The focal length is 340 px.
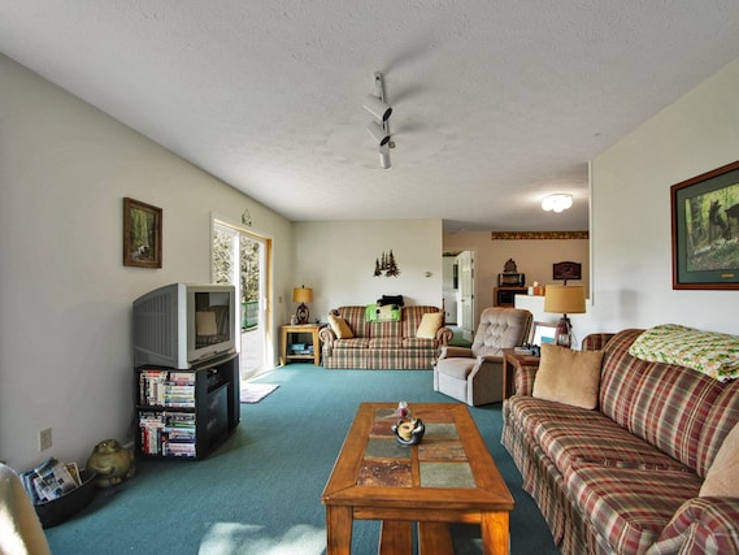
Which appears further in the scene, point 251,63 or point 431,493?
point 251,63

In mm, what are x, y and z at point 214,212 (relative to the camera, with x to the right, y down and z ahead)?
(-1628, -688, 3675)

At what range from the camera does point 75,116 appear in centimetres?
214

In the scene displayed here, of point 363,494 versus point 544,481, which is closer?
point 363,494

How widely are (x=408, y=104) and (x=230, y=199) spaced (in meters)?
2.64

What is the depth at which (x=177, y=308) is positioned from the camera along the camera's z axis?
2.39 meters

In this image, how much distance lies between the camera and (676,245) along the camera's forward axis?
2148 millimetres

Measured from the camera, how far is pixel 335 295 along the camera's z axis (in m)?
6.23

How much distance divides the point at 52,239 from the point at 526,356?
10.8 ft

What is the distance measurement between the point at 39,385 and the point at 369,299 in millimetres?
4651

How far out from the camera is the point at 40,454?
1.94 metres

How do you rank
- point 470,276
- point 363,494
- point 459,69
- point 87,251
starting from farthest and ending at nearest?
point 470,276
point 87,251
point 459,69
point 363,494

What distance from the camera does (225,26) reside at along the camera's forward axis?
151cm

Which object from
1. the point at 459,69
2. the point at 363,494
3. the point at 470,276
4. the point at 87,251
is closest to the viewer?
the point at 363,494

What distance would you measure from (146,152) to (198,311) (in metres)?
1.32

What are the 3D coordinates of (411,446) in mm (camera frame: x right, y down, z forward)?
(199, 797, 1627)

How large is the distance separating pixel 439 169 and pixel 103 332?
120 inches

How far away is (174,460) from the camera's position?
2.42 metres

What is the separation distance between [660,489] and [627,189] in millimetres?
2186

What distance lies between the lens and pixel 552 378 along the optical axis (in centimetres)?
227

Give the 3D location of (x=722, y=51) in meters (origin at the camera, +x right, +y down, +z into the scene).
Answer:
(1.72, -1.10, 1.65)

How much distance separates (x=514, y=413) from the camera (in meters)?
2.24

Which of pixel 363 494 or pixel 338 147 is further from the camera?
pixel 338 147
